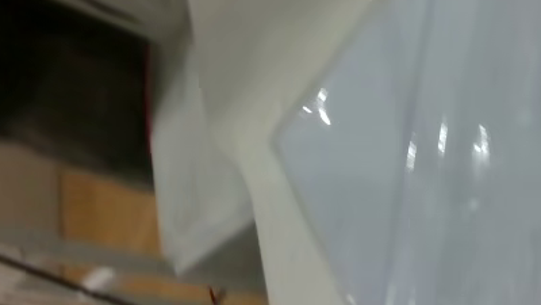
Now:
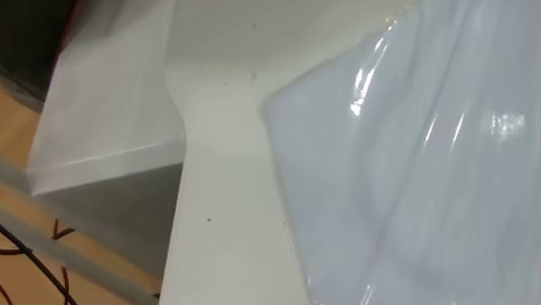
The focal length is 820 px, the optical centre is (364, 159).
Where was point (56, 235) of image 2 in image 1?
[215, 302]
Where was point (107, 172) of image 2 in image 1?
[230, 228]
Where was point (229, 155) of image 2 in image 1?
[291, 185]
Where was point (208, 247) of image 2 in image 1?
[304, 283]
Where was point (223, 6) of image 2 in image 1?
[238, 41]
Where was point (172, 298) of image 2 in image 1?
out of view
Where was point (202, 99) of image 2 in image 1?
[250, 140]
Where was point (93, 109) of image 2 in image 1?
[196, 175]
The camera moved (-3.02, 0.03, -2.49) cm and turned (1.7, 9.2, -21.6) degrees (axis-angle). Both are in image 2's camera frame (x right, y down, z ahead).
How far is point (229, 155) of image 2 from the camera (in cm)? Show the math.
In image 1: (291, 185)
Lens distortion: small
Corrected for the turn = (291, 185) rotated by (-1.7, -9.2, 21.6) degrees = (149, 155)
Shift in x = 149 - 229 = -80 px
Pixels from centre = 149 - 364 = -215 px
Depth = (focal length * move right - pixels from centre * move ahead) / shift = (820 * (-3.02) - (-215) * (-2.49)) / (-80) = (-2476.4 - 535.35) / (-80) = -3011.75 / (-80) = 37.6 cm
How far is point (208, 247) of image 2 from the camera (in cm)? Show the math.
In image 1: (304, 283)
Lens distortion: small
Corrected for the turn = (304, 283) rotated by (-1.7, -9.2, 21.6) degrees = (123, 254)
Shift in x = 123 - 208 = -85 px
Pixels from centre = 123 - 364 = -241 px
Depth = (focal length * move right - pixels from centre * move ahead) / shift = (820 * (-3.02) - (-241) * (-2.49)) / (-85) = (-2476.4 - 600.09) / (-85) = -3076.49 / (-85) = 36.2 cm
